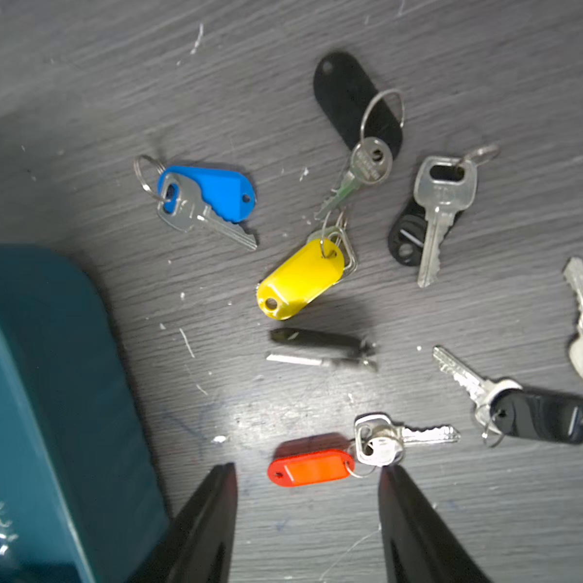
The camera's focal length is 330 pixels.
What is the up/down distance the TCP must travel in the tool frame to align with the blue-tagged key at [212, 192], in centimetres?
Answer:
up by 5.8 centimeters
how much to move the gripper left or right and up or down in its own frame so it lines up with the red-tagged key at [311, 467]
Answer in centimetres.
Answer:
left by 0.4 centimeters, then down by 7.0 centimeters
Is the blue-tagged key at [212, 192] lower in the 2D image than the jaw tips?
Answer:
no
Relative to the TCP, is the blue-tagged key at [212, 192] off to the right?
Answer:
no
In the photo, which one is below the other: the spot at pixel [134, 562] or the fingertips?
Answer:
the spot at pixel [134, 562]
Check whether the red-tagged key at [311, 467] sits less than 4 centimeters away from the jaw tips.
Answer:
no
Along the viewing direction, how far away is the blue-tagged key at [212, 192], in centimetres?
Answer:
15.9 centimeters
